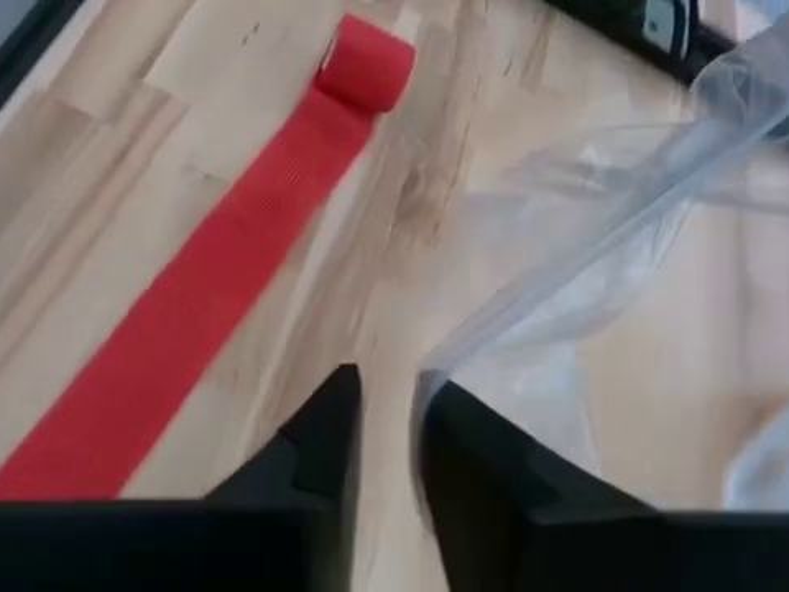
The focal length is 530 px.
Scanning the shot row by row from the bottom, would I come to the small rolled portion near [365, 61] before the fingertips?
no
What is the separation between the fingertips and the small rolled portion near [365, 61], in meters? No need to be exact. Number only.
0.27
